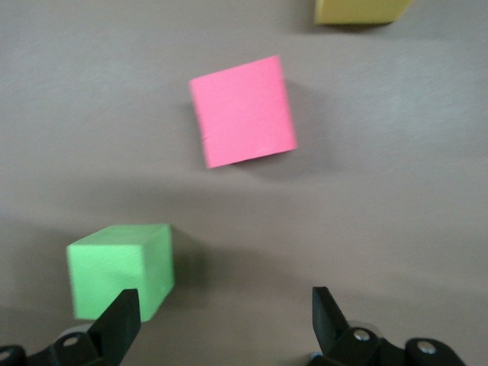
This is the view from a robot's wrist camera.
If you want to line up with the green block seen at x=123, y=257, is it a left or a right move?
left
If you want to line up with the yellow foam cube seen at x=331, y=11, is it a left or a right move?
right
Would the jaws have to travel up or down in the wrist-cam image to be aimed directly at the yellow foam cube seen at x=331, y=11?
up
